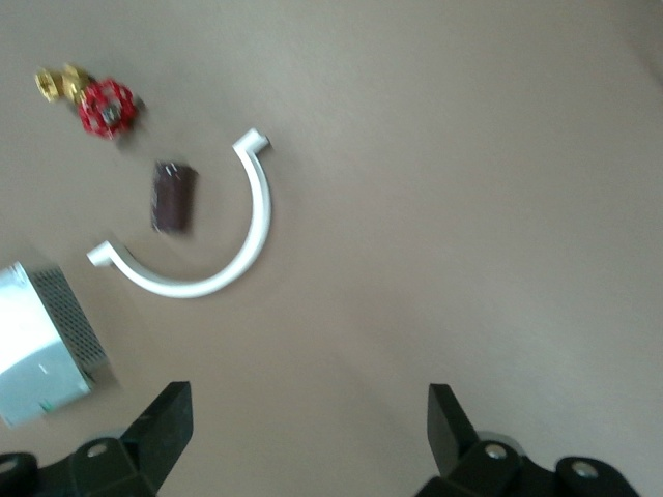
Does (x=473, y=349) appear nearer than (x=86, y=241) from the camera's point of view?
Yes

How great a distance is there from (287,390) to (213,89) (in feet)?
0.951

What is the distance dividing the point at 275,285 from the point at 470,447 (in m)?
0.284

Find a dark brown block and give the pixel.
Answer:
(172,196)

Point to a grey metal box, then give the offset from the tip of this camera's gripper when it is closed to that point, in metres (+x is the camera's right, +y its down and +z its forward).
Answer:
(41, 342), offset (-0.259, 0.020, 0.202)

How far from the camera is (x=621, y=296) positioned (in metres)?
0.348

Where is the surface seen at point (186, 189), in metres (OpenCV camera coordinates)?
(-0.135, -0.057, 0.364)

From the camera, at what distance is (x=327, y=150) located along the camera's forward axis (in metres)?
0.358

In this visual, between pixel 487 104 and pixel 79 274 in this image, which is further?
pixel 79 274

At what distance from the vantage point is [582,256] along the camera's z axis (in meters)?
0.347

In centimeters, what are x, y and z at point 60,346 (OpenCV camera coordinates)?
(-25.2, 8.6, 36.5)

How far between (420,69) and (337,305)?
220 mm

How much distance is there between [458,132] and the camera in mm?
345

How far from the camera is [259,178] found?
0.348 metres

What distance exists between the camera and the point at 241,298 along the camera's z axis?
0.382m

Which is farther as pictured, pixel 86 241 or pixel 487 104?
pixel 86 241

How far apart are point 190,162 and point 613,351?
42.0 cm

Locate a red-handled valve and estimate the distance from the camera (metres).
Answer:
(94,99), 0.327 metres

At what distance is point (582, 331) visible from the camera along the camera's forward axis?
0.354 m

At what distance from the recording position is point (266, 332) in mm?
383
